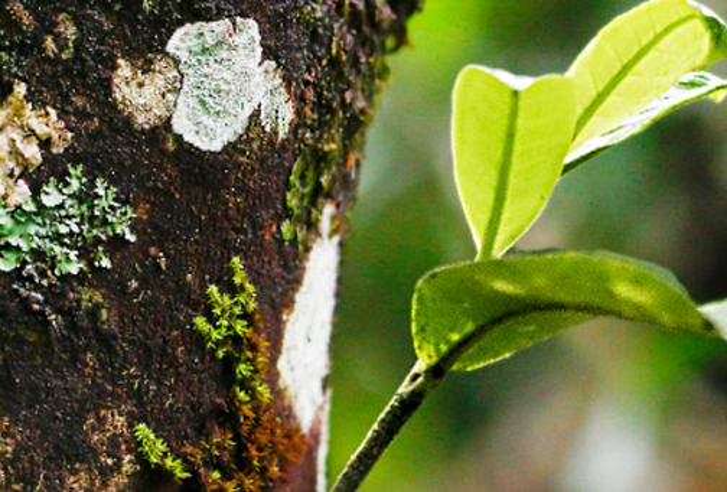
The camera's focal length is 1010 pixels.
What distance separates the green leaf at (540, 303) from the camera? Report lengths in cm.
Around 21.1 centimetres.
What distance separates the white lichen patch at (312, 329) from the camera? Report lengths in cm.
Around 24.3 centimetres.
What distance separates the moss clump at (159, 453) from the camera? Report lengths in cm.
Around 19.8 centimetres.
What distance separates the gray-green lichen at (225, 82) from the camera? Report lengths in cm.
Around 20.6 centimetres.
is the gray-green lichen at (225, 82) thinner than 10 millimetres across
No.
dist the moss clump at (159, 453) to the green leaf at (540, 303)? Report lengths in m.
Around 0.083 metres.
